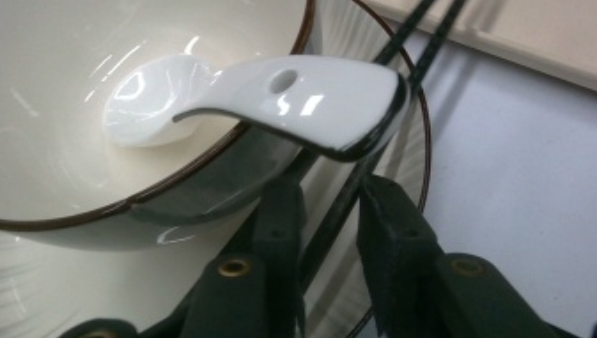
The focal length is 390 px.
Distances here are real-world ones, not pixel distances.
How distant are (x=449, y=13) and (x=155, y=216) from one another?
155 millimetres

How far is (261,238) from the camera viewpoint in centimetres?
7.2

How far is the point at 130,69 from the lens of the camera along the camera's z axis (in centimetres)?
14.7

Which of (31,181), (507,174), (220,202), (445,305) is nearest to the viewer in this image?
(445,305)

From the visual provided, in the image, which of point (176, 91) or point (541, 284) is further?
point (176, 91)

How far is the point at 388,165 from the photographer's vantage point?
0.129 meters

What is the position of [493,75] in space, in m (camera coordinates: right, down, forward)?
(0.080, -0.038, 0.159)

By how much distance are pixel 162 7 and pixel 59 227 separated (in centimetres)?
9.5

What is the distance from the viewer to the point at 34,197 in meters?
0.116

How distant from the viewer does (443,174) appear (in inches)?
5.67

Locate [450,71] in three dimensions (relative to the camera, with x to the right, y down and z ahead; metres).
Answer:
(0.064, -0.041, 0.163)

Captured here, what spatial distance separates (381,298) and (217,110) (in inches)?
2.00

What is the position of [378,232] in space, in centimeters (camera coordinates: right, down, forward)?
(1.7, 1.3, 8.1)

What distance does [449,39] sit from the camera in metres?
0.170

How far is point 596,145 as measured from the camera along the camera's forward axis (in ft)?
0.455

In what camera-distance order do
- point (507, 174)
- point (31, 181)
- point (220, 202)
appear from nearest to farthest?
1. point (220, 202)
2. point (31, 181)
3. point (507, 174)

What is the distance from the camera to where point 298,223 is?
0.079 meters

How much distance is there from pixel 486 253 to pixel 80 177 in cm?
14.2

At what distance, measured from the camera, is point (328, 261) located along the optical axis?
0.420ft

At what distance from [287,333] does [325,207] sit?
68mm

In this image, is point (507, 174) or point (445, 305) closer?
point (445, 305)

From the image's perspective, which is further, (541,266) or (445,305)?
(541,266)
